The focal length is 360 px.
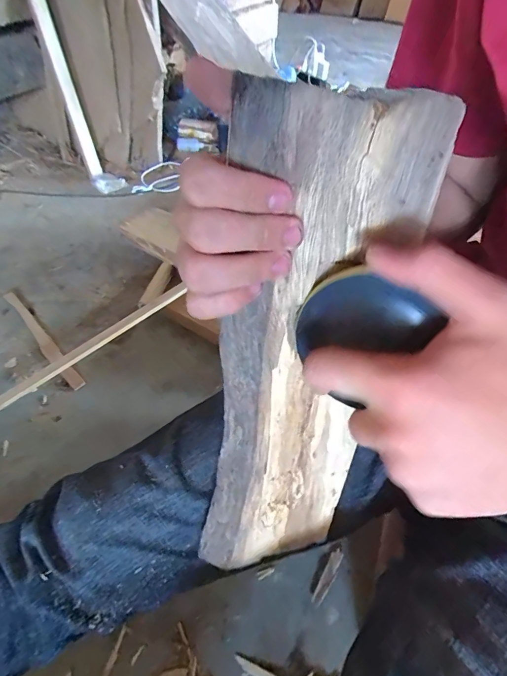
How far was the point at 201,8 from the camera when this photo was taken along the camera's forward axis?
1.00 meters

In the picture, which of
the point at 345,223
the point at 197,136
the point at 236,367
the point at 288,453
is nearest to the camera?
the point at 345,223

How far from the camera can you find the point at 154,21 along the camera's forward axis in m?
0.87

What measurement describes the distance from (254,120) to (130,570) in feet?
1.13

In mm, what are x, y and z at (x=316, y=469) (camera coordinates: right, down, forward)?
(48, 100, 274)

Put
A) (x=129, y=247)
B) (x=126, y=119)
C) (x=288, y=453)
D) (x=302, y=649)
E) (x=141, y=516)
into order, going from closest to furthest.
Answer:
(x=288, y=453) < (x=141, y=516) < (x=302, y=649) < (x=129, y=247) < (x=126, y=119)

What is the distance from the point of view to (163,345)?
0.64m

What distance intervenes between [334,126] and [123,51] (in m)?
1.04

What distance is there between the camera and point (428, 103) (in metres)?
0.17

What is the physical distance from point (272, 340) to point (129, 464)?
8.56 inches

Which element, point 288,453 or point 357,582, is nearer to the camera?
point 288,453

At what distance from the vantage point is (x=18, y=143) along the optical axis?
1.14m

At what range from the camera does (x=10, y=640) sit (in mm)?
318

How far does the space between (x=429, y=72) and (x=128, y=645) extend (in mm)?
624

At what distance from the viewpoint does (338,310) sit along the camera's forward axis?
0.634 feet

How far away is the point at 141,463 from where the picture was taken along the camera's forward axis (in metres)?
0.33

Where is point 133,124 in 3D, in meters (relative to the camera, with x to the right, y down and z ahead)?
(-0.331, -0.591, 0.998)

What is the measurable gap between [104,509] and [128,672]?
0.736ft

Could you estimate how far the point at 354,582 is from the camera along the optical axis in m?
0.43

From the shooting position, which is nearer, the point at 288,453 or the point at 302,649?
the point at 288,453

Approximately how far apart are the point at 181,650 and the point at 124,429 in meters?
0.30

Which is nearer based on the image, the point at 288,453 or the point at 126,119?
the point at 288,453

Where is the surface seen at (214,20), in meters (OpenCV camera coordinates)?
(-0.112, -0.915, 1.039)
